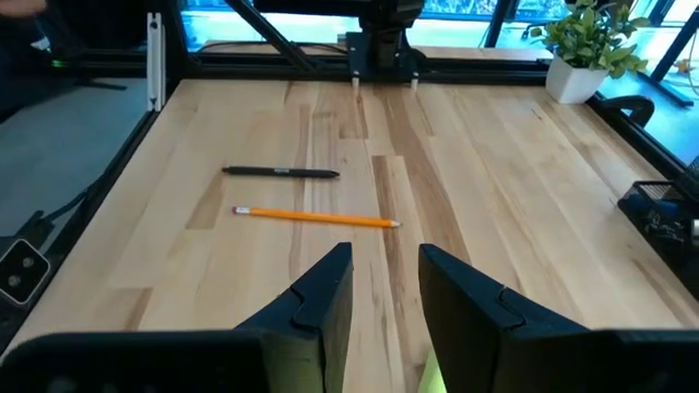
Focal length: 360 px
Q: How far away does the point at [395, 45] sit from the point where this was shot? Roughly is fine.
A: 0.62 metres.
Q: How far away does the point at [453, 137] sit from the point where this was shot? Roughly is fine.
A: 0.54 metres.
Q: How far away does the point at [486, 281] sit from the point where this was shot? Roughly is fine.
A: 0.08 metres.
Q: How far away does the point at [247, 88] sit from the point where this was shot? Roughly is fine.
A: 0.61 metres.
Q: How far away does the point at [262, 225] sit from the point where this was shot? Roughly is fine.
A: 0.39 metres.
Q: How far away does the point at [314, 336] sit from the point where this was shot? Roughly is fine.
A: 0.06 metres.
